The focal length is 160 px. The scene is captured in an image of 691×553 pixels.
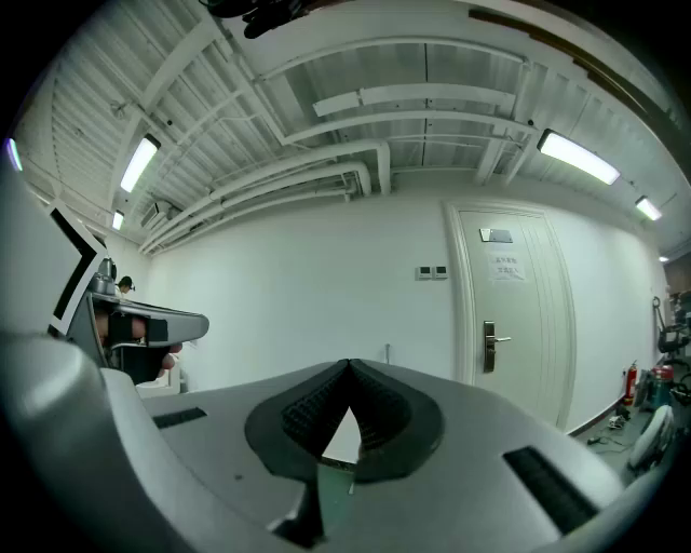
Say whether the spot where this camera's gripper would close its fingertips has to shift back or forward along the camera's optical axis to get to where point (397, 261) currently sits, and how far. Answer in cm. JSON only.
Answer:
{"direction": "forward", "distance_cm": 111.4}

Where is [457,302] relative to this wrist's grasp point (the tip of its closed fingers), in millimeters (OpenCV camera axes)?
(775, 137, 917)

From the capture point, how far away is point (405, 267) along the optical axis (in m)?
1.196

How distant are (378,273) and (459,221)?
0.831 metres

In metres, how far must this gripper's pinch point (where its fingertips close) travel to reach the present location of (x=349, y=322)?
1.112

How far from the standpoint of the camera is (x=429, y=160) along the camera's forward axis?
1.392 metres

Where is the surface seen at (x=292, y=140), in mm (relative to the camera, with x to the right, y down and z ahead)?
(-407, -976, 945)

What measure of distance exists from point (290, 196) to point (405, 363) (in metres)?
1.801

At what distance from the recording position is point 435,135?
3.456 ft

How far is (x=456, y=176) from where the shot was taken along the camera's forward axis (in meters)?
1.318

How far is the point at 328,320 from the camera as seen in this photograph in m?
1.223

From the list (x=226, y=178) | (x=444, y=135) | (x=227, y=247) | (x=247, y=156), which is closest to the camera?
(x=444, y=135)

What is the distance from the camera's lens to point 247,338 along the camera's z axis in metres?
1.351

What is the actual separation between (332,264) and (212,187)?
1.827 meters

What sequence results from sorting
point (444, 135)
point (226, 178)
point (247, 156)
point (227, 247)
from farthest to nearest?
1. point (227, 247)
2. point (226, 178)
3. point (247, 156)
4. point (444, 135)

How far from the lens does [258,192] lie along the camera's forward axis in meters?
1.427

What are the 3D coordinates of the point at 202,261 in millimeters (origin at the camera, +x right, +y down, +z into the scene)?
(-2104, -204, 1886)

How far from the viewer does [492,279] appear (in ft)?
3.297

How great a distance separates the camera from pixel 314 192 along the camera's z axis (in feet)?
4.734

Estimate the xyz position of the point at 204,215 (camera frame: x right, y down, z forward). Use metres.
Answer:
(-1.872, -0.789, 1.644)

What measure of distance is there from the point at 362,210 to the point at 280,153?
39.55 inches

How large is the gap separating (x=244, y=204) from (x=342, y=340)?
1.953 meters

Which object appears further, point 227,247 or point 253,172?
point 227,247

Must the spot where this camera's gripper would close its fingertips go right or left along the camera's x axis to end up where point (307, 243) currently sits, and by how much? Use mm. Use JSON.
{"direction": "left", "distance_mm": 379}

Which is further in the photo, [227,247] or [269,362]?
[227,247]

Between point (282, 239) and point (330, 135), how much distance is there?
1.098 m

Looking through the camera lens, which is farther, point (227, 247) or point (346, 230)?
point (227, 247)
